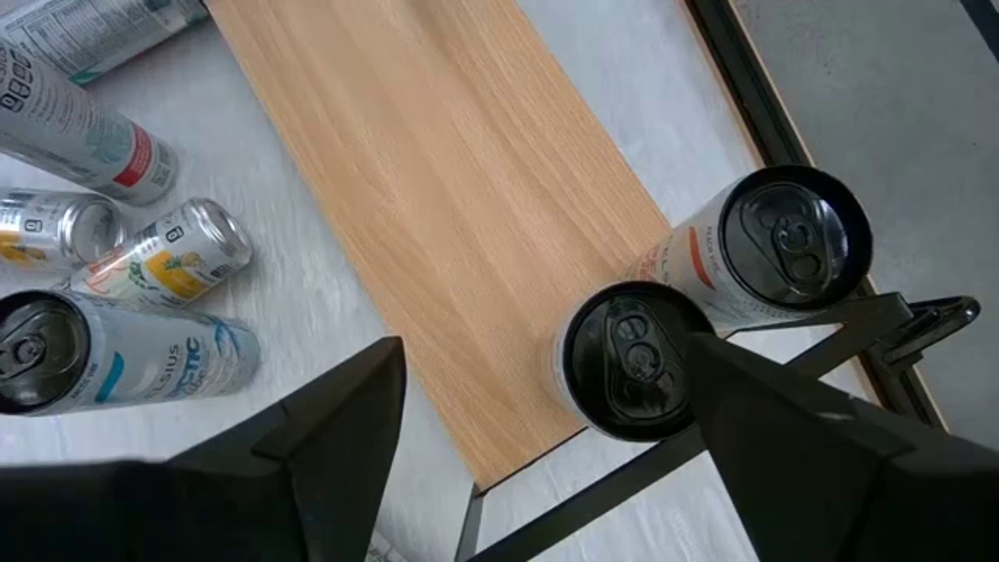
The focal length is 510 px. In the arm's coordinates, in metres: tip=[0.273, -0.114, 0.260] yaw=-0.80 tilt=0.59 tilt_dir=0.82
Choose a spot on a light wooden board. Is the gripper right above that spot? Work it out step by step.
Light wooden board: pixel (490, 209)
Going straight down, the gripper lands at: (522, 389)
Gap right in the image ≈ -0.019 m
Gap up in the image ≈ 0.118 m
Image right, in the arm's axes = (cos(yaw), sin(yaw)) = (cos(-0.80), sin(-0.80)) = (0.697, -0.717)
Image up, in the arm's axes = (-sin(yaw), cos(yaw)) = (0.717, 0.697)
Move = gap right · image right + gap up · image up = -0.019 · (0.697, -0.717) + 0.118 · (0.717, 0.697) = (0.071, 0.096) m
New position = tip + move = (0.273, -0.114) + (0.071, 0.096) = (0.344, -0.018) m
Length of the move = √(0.071² + 0.096²) = 0.119 m
Lined up (within 0.02 m)? 0.119 ≥ 0.02, so no
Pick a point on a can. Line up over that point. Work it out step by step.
Can: pixel (95, 353)
Going straight down, the gripper lands at: (522, 389)
Gap right in the image ≈ -0.189 m
Gap up in the image ≈ 0.012 m
Image right, in the arm's axes = (cos(yaw), sin(yaw)) = (cos(-0.80), sin(-0.80)) = (0.697, -0.717)
Image up, in the arm's axes = (-sin(yaw), cos(yaw)) = (0.717, 0.697)
Move = gap right · image right + gap up · image up = -0.189 · (0.697, -0.717) + 0.012 · (0.717, 0.697) = (-0.123, 0.144) m
New position = tip + move = (0.273, -0.114) + (-0.123, 0.144) = (0.150, 0.030) m
Length of the move = √((-0.123)² + 0.144²) = 0.189 m
Lined up to begin with (within 0.02 m)? 0.189 ≥ 0.02, so no
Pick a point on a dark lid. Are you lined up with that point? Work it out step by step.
Dark lid: pixel (636, 320)
Going straight down, the gripper lands at: (522, 389)
Gap right in the image ≈ 0.036 m
Gap up in the image ≈ 0.020 m
Image right, in the arm's axes = (cos(yaw), sin(yaw)) = (cos(-0.80), sin(-0.80)) = (0.697, -0.717)
Image up, in the arm's axes = (-sin(yaw), cos(yaw)) = (0.717, 0.697)
Move = gap right · image right + gap up · image up = 0.036 · (0.697, -0.717) + 0.020 · (0.717, 0.697) = (0.039, -0.012) m
New position = tip + move = (0.273, -0.114) + (0.039, -0.012) = (0.312, -0.126) m
Length of the move = √(0.039² + (-0.012)²) = 0.041 m
Lined up (within 0.02 m)? 0.041 ≥ 0.02, so no
